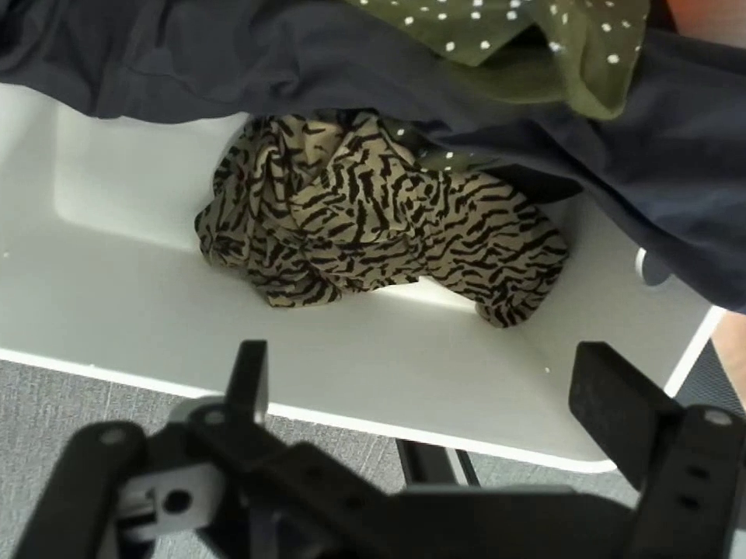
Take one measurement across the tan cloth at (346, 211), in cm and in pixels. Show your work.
Real size ≈ 22.7 cm
Edge pixels: (211, 199), (559, 230)
Apparent size = √((559 - 211)² + (230 - 199)²) = 349 px
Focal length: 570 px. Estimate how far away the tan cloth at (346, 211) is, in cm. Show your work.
Distance from the camera = focal length · real size / apparent size = 570 · 22.7 / 349 = 37.1 cm
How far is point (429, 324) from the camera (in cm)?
41.5
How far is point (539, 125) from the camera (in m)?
0.269
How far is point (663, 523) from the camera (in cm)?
7.8
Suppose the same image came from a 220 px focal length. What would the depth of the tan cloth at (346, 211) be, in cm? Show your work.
Distance from the camera = focal length · real size / apparent size = 220 · 22.7 / 349 = 14.3 cm
